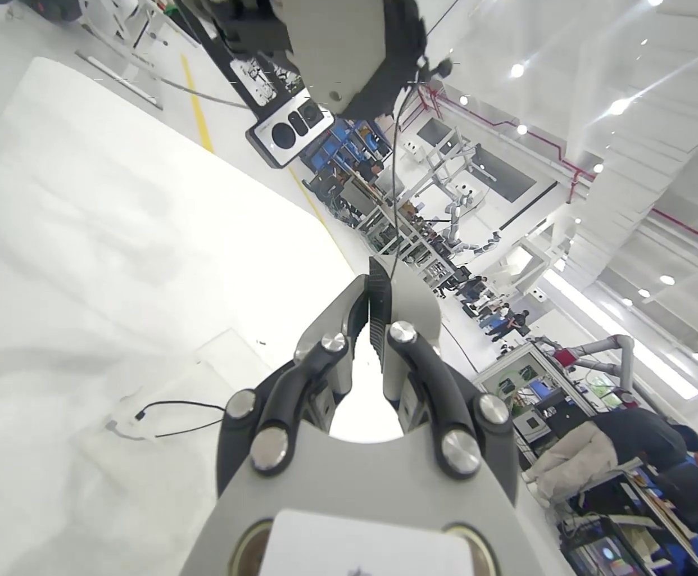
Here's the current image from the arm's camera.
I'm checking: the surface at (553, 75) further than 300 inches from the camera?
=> No.
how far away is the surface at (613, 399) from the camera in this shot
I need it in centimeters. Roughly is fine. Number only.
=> 265
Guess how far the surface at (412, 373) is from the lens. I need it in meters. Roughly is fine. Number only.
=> 0.08
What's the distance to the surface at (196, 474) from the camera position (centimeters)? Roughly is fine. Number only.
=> 19
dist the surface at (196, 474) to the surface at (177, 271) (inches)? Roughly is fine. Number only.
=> 8
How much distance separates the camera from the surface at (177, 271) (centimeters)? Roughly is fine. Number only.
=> 29
